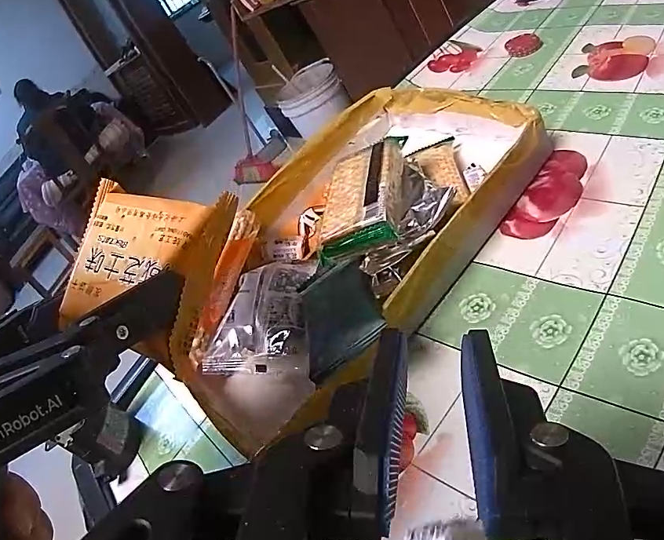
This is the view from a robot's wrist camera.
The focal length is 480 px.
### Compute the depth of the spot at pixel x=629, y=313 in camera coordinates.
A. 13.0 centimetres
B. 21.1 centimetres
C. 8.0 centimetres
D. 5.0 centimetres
B.

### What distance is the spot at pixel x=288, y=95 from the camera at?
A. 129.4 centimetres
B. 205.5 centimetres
B.

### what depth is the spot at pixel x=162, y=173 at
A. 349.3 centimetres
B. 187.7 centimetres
A.

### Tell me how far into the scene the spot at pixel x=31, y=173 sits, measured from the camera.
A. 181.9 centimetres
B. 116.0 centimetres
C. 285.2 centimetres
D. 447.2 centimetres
C.

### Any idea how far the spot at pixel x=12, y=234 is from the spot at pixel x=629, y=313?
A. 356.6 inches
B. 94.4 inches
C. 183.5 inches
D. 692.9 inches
C.

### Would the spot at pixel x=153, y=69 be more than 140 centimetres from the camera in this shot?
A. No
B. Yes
B.

